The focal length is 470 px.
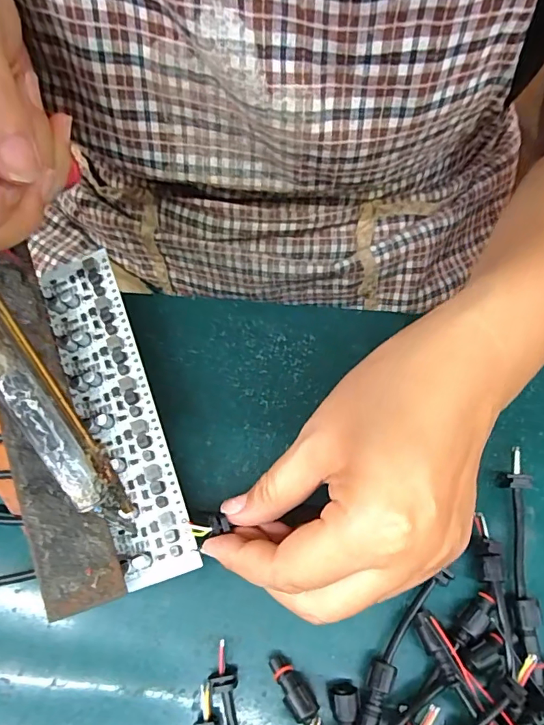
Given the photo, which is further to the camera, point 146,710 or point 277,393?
point 277,393

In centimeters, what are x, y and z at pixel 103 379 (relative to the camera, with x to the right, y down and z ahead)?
(-8.6, 1.1, 23.8)

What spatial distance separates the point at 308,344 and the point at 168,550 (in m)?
0.14

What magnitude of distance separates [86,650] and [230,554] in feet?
0.31

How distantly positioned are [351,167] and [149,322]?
133 mm

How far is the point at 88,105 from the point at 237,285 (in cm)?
12.8

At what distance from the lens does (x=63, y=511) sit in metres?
0.19

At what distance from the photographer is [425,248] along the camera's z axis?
1.088 feet

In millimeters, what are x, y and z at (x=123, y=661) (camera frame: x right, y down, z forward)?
(-71, 143, 197)

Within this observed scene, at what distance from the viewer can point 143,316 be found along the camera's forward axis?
275 millimetres

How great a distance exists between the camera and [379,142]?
0.25m

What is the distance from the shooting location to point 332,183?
0.909 ft

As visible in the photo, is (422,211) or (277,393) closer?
(277,393)

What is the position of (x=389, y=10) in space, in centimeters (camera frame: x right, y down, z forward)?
(4.3, -12.7, 20.6)

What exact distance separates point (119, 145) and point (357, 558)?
0.24m

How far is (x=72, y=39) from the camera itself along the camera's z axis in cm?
23.8

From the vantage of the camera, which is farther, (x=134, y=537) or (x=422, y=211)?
(x=422, y=211)

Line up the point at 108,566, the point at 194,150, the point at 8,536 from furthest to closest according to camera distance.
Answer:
the point at 194,150 → the point at 8,536 → the point at 108,566

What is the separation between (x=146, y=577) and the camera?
0.646ft

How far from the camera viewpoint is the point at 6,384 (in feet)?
0.50

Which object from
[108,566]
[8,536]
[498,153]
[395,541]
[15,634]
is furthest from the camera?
[498,153]

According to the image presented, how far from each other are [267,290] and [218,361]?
91 mm

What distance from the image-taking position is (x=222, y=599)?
21.1 centimetres
